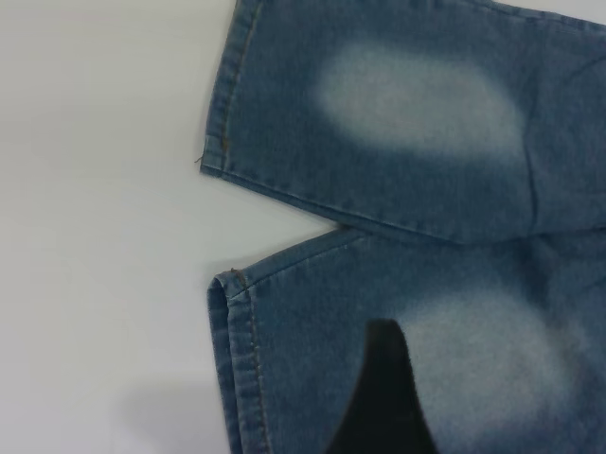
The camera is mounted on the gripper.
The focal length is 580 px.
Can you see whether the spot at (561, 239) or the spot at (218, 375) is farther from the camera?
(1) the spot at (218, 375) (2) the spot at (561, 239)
2

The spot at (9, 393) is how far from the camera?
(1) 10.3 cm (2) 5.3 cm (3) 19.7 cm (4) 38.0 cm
4

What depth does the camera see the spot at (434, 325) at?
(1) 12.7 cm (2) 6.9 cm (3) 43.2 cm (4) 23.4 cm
3

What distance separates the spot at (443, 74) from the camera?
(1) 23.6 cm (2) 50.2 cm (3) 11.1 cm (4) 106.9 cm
2

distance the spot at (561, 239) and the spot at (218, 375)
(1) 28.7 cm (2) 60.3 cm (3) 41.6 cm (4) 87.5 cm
1

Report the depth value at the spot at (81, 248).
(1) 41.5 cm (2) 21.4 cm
1

